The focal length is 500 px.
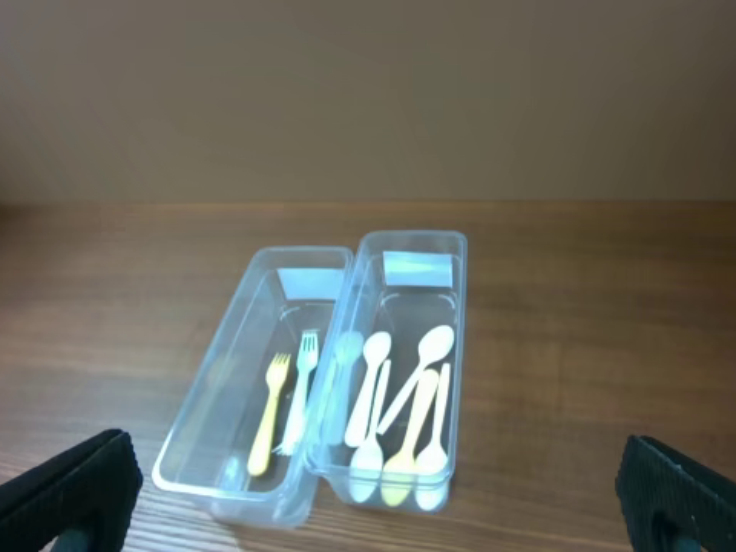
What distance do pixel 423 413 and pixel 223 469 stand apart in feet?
0.74

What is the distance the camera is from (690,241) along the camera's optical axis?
68.1 cm

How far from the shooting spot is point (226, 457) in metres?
0.55

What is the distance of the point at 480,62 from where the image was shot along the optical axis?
2.153ft

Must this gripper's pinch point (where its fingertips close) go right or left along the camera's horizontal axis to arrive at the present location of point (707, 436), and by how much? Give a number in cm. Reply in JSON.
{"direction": "right", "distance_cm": 33.9}

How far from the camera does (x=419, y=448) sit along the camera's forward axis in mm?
517

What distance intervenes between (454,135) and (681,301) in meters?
0.38

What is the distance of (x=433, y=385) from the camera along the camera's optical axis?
56.5 cm

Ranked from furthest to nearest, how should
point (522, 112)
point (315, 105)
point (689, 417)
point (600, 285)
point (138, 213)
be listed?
point (138, 213)
point (315, 105)
point (522, 112)
point (600, 285)
point (689, 417)

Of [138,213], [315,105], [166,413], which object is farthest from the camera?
[138,213]

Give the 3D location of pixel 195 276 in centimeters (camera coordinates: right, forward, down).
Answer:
(-27.0, 78.5, 0.1)

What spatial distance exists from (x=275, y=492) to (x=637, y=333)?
45.0 cm

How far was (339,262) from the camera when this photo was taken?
635 mm

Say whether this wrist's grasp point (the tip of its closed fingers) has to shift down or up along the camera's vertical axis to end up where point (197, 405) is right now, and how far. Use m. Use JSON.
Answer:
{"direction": "down", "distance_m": 0.097}

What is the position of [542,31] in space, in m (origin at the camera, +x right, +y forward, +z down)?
(0.218, 0.614, -0.306)

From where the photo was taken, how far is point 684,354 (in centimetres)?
55.8

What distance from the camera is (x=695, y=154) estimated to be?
684 millimetres

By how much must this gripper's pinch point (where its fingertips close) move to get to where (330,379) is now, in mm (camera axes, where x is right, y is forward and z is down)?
(-40, 425, 73)

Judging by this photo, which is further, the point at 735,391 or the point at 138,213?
the point at 138,213

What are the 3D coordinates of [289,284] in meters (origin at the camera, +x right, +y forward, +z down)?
(-0.107, 0.678, 0.011)

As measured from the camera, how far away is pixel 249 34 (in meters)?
0.69

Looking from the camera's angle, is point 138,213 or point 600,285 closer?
point 600,285

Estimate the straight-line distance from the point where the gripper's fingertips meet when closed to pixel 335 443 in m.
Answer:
0.47

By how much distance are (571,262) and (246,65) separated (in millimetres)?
547

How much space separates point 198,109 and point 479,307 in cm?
53.8

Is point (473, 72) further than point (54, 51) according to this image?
No

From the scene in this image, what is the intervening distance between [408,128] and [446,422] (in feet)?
1.43
